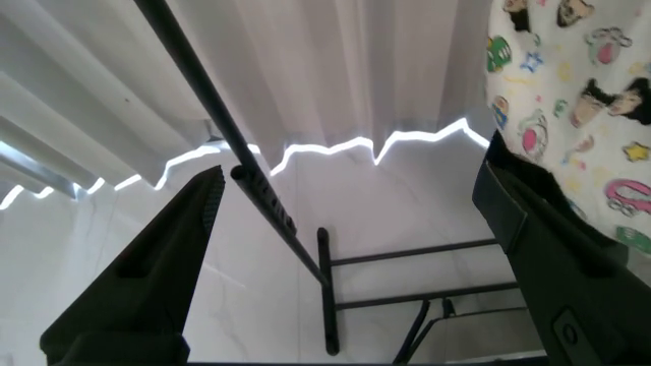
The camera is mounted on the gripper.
What's the camera's distance to the spot at pixel (216,47) (cm)? Format: JSON Answer: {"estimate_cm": 94.8}
What's the camera's distance to the spot at pixel (254,280) (cm)? Format: JSON Answer: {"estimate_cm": 116.9}
What's the camera's distance to the spot at pixel (435,142) (cm)? Format: JSON Answer: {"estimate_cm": 131.1}
What's the camera's distance to the spot at pixel (439,296) (cm)? Format: JSON Answer: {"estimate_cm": 104.9}
What's the camera's distance to the spot at pixel (298,198) (cm)? Format: JSON Answer: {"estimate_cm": 129.5}
What's the camera's distance to the spot at pixel (60,58) (cm)? Format: JSON Answer: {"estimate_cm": 95.7}
